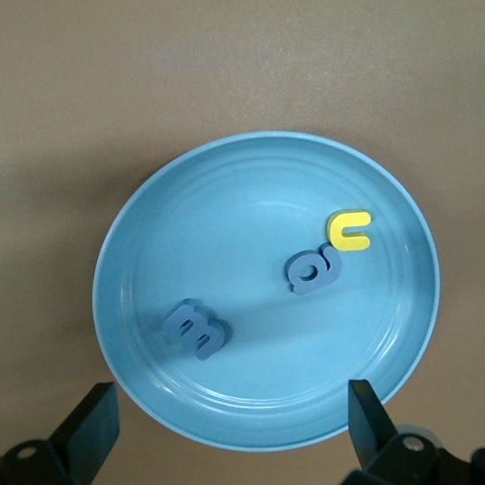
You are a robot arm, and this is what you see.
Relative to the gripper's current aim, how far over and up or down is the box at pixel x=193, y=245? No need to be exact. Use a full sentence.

I don't see any box in this image.

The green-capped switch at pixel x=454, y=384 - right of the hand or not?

I can't answer that: there isn't a green-capped switch in the photo.

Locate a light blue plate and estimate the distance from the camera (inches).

x=137, y=254, 9 inches

